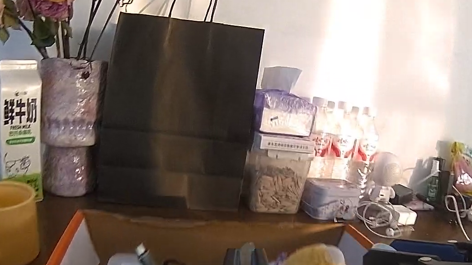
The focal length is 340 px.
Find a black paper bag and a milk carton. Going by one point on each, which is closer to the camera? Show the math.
Black paper bag: at (181, 116), depth ≈ 56.2 cm
Milk carton: at (19, 125), depth ≈ 44.3 cm
Comparison: 44.3 < 56.2
Closer to the camera: milk carton
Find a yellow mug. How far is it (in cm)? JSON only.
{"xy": [2, 227], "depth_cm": 29.1}
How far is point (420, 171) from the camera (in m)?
0.841
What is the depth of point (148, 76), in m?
0.535
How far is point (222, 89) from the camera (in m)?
0.560
